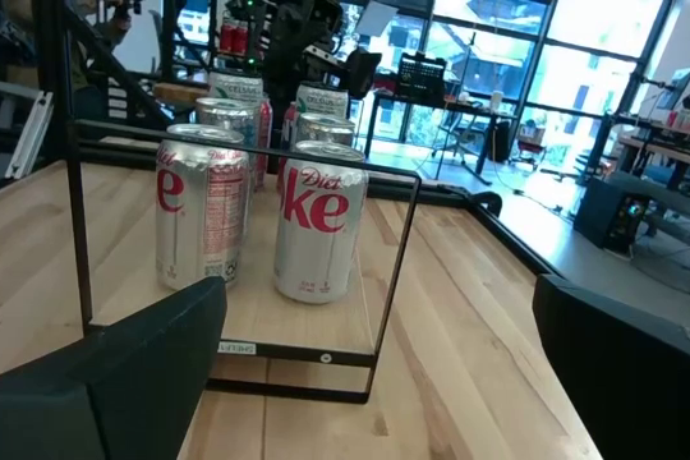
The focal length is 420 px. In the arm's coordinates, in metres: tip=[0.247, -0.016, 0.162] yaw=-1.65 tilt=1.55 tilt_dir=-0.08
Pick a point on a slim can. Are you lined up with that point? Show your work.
Slim can: pixel (326, 189)
Where the gripper would land if lowered straight down: below the picture
Gap right in the picture ≈ -0.022 m
Gap up in the picture ≈ 0.196 m
Picture right, in the arm's axes = (cos(yaw), sin(yaw)) = (cos(-1.65), sin(-1.65)) = (-0.079, -0.997)
Picture up, in the arm's axes = (-sin(yaw), cos(yaw)) = (0.997, -0.079)
Move = gap right · picture right + gap up · picture up = -0.022 · (-0.079, -0.997) + 0.196 · (0.997, -0.079) = (0.197, 0.006) m
New position = tip + move = (0.247, -0.016) + (0.197, 0.006) = (0.444, -0.010) m
Distance to move = √(0.197² + 0.006²) = 0.197 m
Lined up (within 0.02 m)? 0.197 ≥ 0.02, so no
